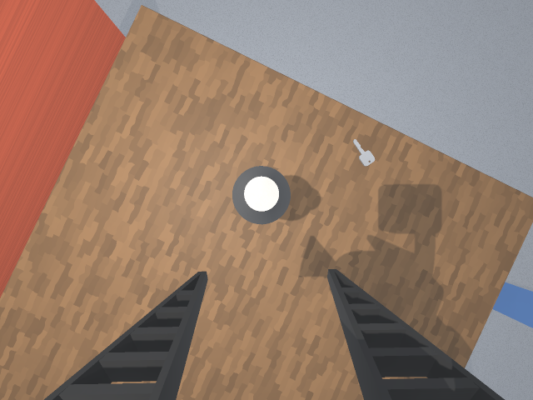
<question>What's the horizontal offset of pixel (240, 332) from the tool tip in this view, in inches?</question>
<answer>1.9 inches left</answer>
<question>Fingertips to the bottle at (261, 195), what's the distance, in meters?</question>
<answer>approx. 0.087 meters</answer>
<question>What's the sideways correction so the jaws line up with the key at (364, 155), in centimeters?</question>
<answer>18.2 centimeters right</answer>
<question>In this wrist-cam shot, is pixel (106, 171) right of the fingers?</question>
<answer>no</answer>
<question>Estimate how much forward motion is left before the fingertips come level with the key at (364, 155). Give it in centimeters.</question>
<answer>approx. 31.1 centimeters</answer>
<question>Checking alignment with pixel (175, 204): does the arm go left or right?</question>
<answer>left</answer>
